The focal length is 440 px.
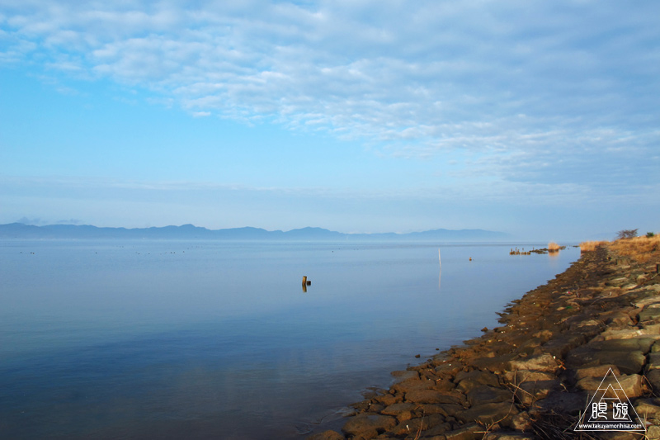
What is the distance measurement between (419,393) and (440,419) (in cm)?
179

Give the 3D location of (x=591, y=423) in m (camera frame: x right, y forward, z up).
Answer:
(3.58, 6.07, -2.79)

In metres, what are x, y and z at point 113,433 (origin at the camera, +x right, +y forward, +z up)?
(-4.46, 9.13, -4.40)

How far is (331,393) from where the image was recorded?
440 inches

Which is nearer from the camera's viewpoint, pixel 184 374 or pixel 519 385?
pixel 519 385

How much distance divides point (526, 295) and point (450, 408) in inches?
902

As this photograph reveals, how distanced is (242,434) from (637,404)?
22.7 feet

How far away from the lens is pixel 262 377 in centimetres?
1264

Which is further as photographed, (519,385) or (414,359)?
(414,359)

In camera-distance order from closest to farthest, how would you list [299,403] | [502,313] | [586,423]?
[586,423], [299,403], [502,313]

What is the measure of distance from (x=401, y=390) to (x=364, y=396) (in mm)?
934

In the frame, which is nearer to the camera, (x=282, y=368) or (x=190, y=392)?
(x=190, y=392)

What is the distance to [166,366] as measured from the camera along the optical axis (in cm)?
1393

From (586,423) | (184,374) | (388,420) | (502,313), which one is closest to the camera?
(586,423)

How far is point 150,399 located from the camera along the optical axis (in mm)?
11023

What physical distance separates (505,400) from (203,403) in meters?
6.84

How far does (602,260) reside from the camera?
4628 cm

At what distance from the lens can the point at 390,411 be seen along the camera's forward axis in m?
9.12

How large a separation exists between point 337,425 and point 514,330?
980 cm

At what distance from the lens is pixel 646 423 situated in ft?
18.4

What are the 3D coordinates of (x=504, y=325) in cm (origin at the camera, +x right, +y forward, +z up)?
(747, 1900, -452)

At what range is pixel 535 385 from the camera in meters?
8.38

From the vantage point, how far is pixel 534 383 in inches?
336
